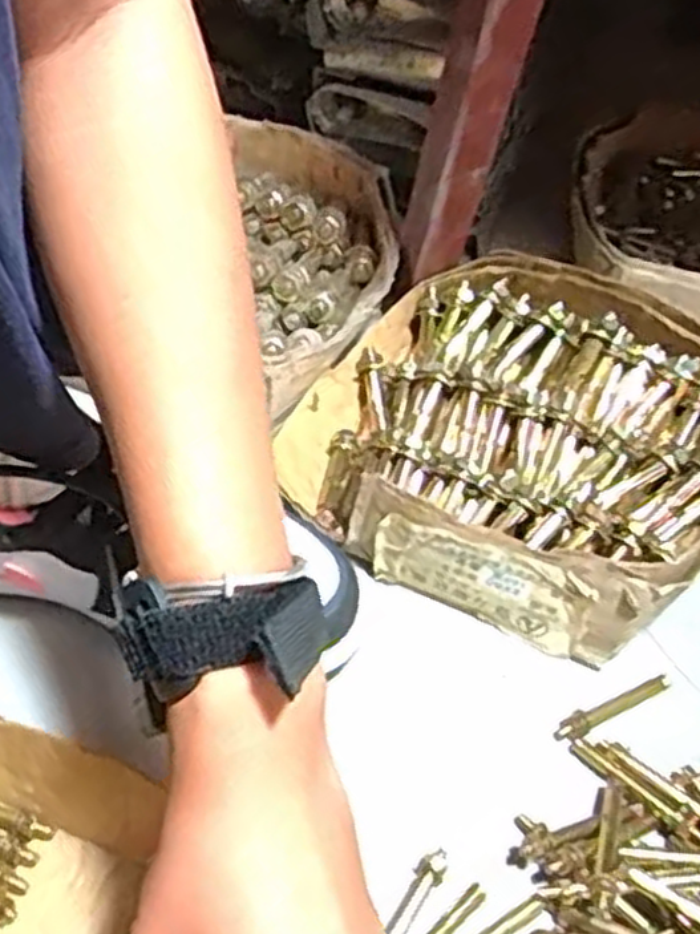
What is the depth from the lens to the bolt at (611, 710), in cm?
47.7
